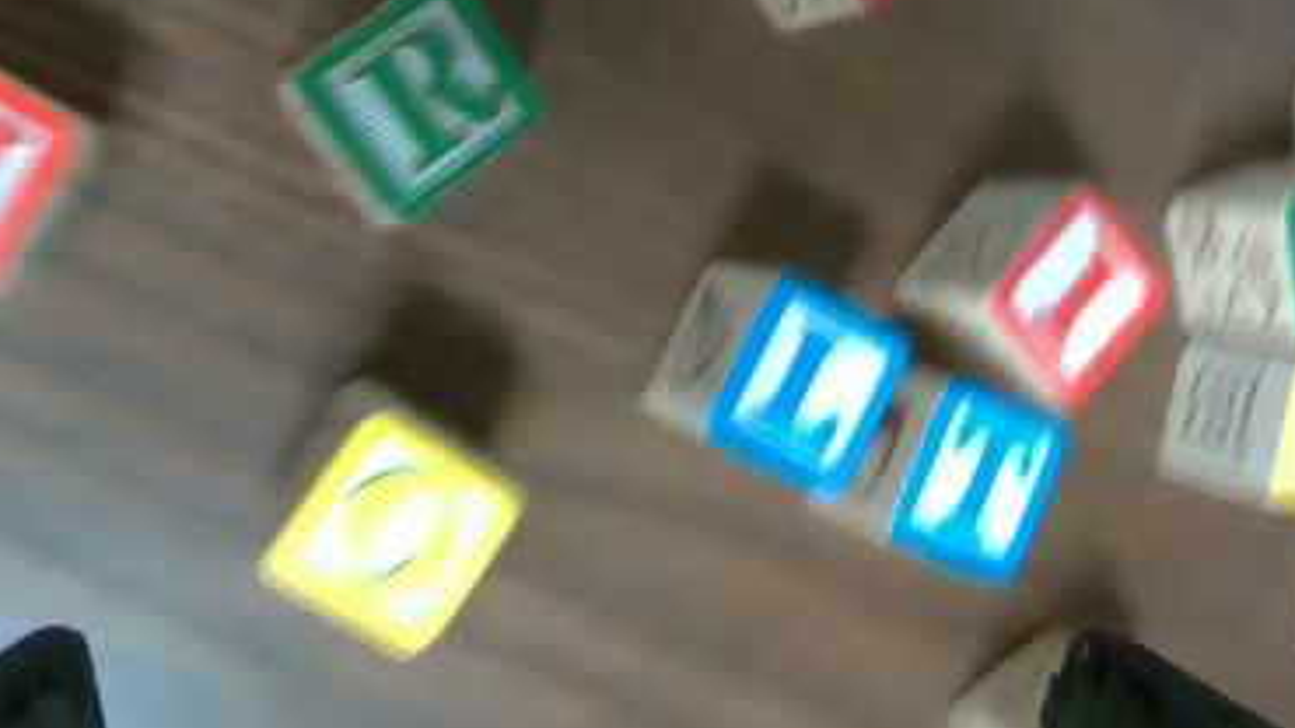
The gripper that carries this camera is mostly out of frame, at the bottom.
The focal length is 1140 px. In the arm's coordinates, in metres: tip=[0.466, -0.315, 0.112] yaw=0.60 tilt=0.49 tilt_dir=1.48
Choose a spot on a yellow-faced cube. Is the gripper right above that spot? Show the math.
Yellow-faced cube: pixel (390, 540)
Going straight down, the gripper lands at: (380, 471)
Gap right in the image ≈ 0.001 m
Gap up in the image ≈ -0.011 m
Image right, in the arm's axes = (cos(yaw), sin(yaw)) = (cos(0.60), sin(0.60)) = (0.825, 0.565)
Image up, in the arm's axes = (-sin(yaw), cos(yaw)) = (-0.565, 0.825)
Move = gap right * image right + gap up * image up = 0.001 * (0.825, 0.565) + (-0.011) * (-0.565, 0.825) = (0.007, -0.009) m
Target = tip + move = (0.466, -0.315) + (0.007, -0.009) = (0.473, -0.324) m
Length of the move = sqrt(0.007^2 + (-0.009)^2) = 0.011 m
Lined up (within 0.02 m)? 0.011 < 0.02, so yes
